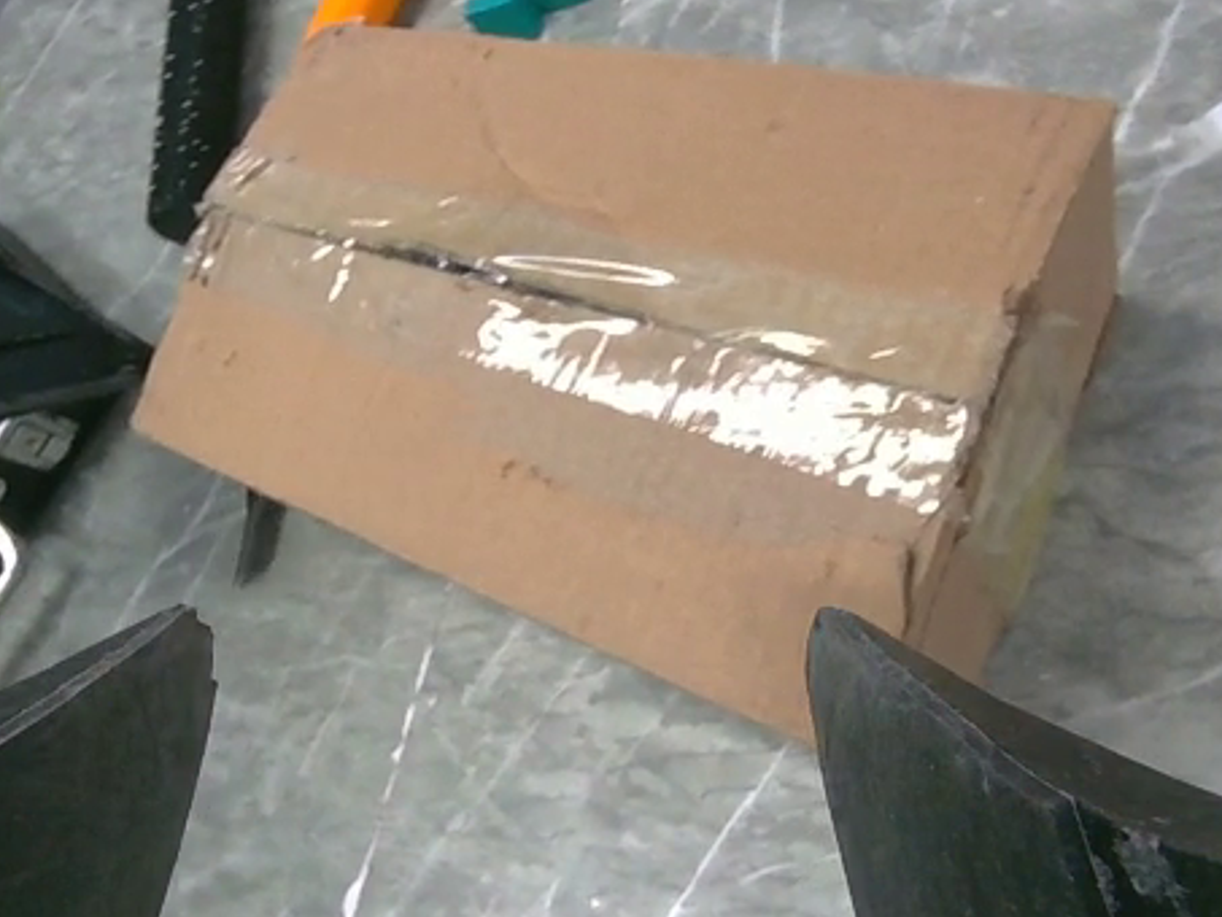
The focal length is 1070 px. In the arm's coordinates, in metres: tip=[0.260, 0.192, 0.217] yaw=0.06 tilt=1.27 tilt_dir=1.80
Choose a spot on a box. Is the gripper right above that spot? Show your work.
Box: at (681, 351)
Going straight down, the gripper lands at: (750, 725)
Error right in the picture ≈ -0.009 m
Error up in the picture ≈ 0.090 m
Picture right, in the arm's axes = (cos(yaw), sin(yaw)) = (cos(0.06), sin(0.06)) = (0.998, 0.060)
Picture up, in the arm's axes = (-sin(yaw), cos(yaw)) = (-0.060, 0.998)
Move = error right × picture right + error up × picture up = -0.009 × (0.998, 0.060) + 0.090 × (-0.060, 0.998) = (-0.014, 0.089) m
Goal = tip + move = (0.260, 0.192) + (-0.014, 0.089) = (0.246, 0.281) m
Length of the move = √((-0.014)² + 0.089²) = 0.090 m
Lined up (within 0.02 m)? 0.090 ≥ 0.02, so no
